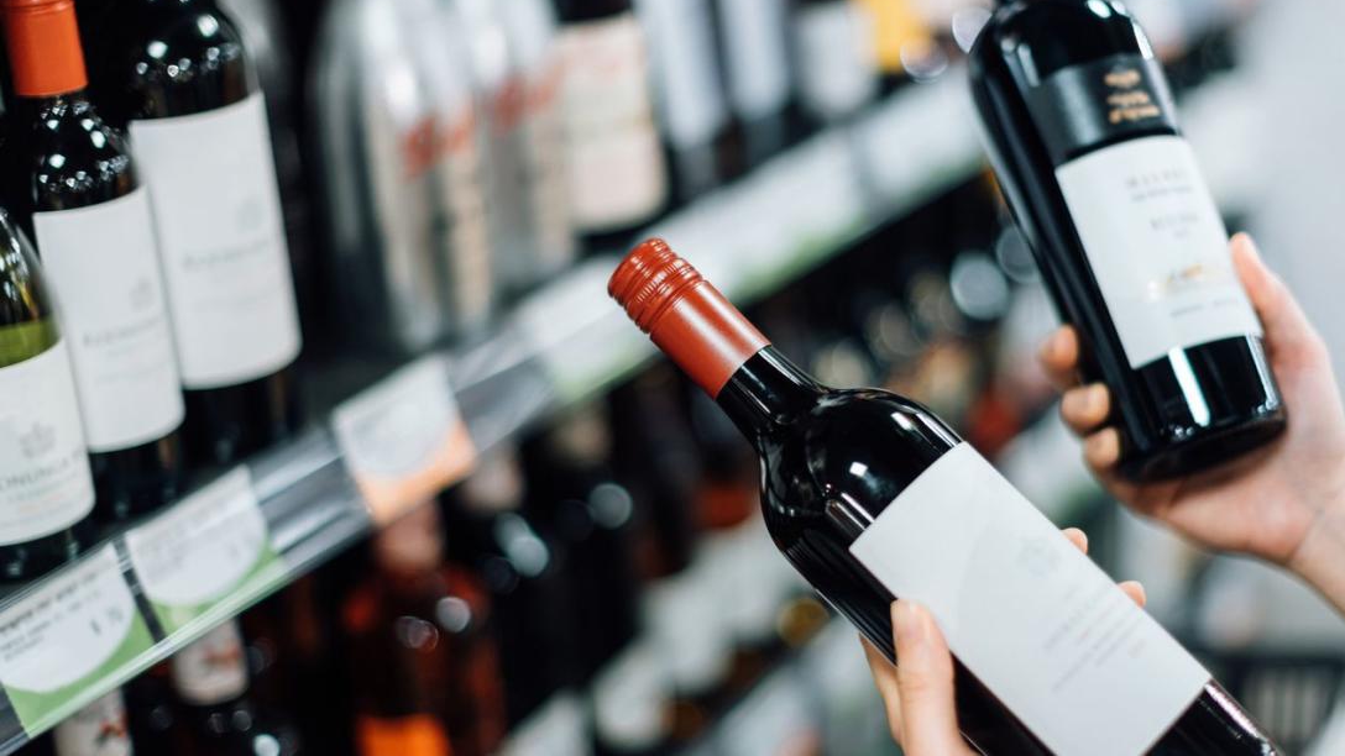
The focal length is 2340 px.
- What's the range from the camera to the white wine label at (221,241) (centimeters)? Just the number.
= 92.7
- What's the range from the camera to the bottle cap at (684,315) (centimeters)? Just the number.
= 84.9
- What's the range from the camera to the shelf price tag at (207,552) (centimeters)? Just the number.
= 91.5
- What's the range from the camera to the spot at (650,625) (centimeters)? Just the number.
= 137.7
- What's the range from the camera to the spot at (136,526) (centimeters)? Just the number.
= 90.1
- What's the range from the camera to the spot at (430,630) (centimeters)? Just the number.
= 118.0
